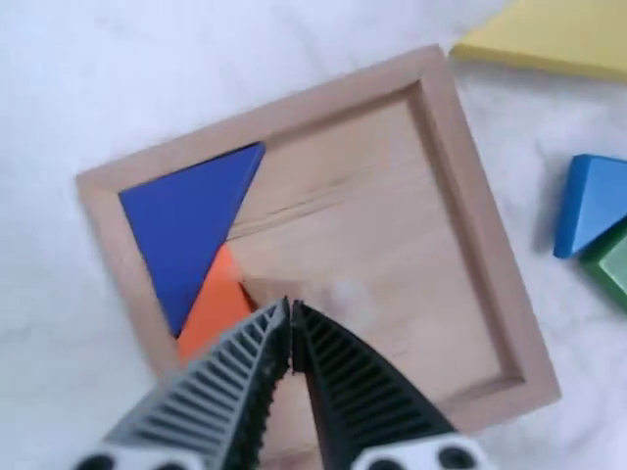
viewer distance to pixel (x=356, y=169) (mm) = 146
distance from camera to pixel (x=328, y=172) (mm) = 146
3D distance between pixel (x=356, y=169) and pixel (x=468, y=290) (mm) = 56
pixel (x=468, y=290) camera distance (mm) = 151
line length pixel (x=106, y=117) to pixel (x=328, y=172) (mm) = 74
range to pixel (x=106, y=117) (mm) = 144
point-to-point distance pixel (x=91, y=358)–pixel (x=543, y=224) (mm) = 161
